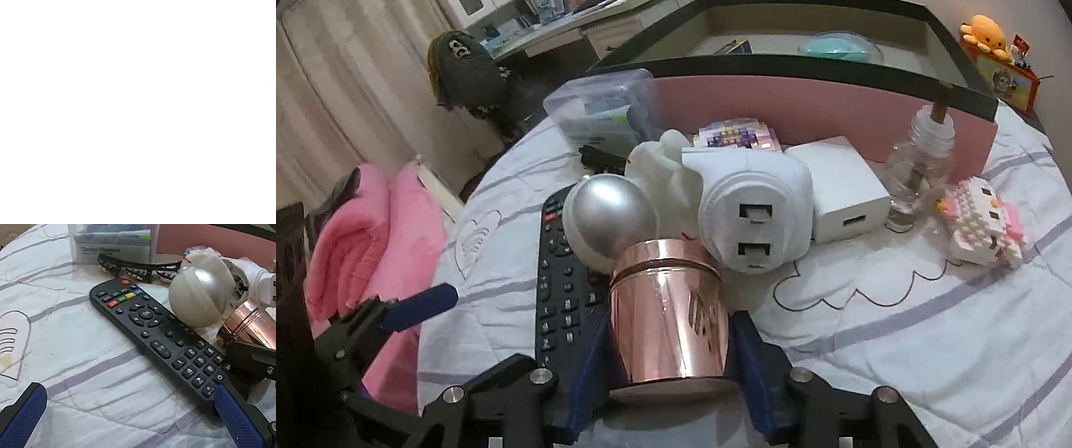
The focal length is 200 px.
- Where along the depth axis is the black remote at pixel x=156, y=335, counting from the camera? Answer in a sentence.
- That's 143 millimetres.
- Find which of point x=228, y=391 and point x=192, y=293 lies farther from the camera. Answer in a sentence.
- I think point x=192, y=293.
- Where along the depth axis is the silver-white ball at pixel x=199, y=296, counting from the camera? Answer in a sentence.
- It's about 131 millimetres away.
